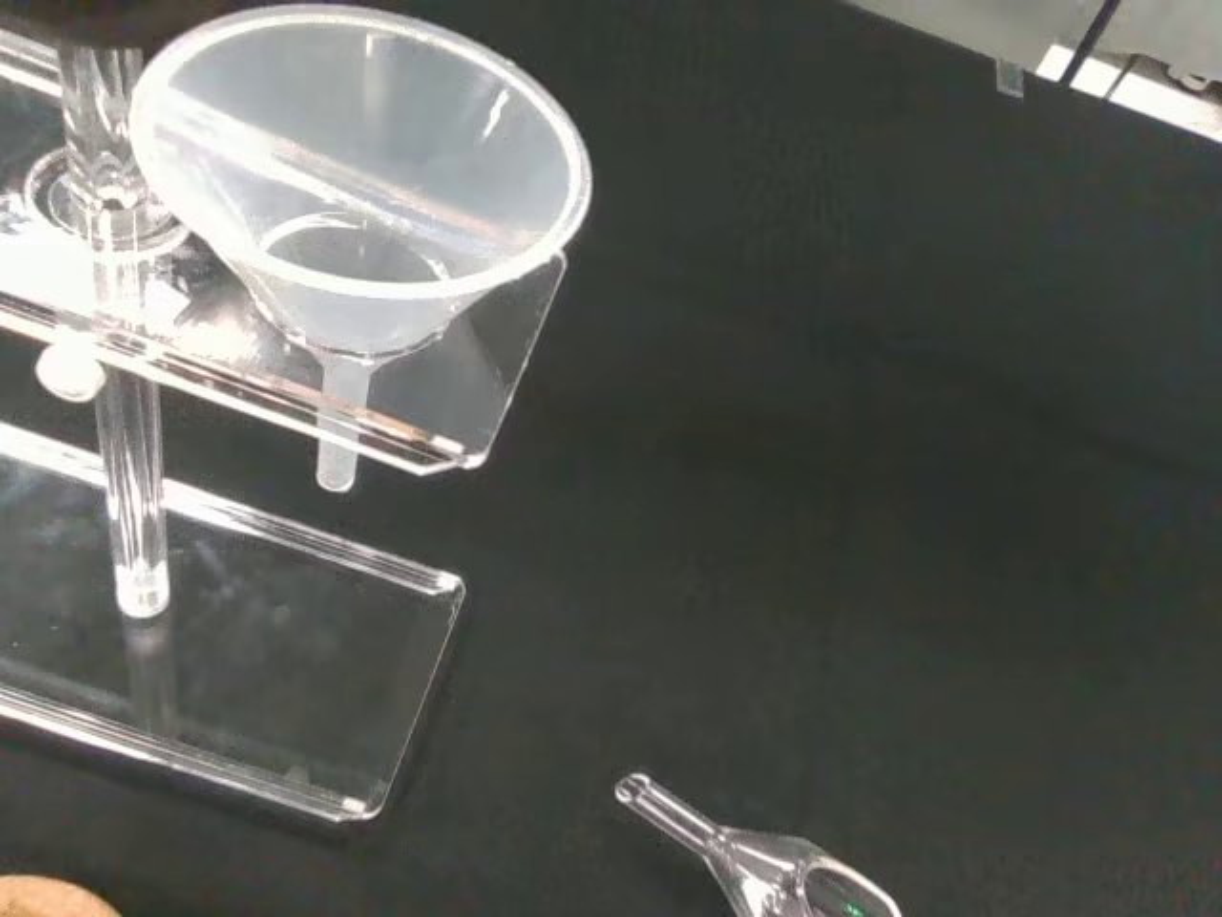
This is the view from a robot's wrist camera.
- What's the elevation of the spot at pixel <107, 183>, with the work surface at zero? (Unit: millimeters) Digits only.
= 188
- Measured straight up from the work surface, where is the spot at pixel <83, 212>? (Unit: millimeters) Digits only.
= 183
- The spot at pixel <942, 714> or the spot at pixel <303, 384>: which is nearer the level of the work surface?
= spot at pixel <942, 714>
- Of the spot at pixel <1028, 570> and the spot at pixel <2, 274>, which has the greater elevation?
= spot at pixel <2, 274>
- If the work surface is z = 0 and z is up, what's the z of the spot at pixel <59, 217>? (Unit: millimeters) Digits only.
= 181
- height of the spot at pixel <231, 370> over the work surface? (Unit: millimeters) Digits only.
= 179
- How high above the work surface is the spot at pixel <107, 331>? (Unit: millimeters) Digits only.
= 175
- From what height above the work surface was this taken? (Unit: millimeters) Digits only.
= 373
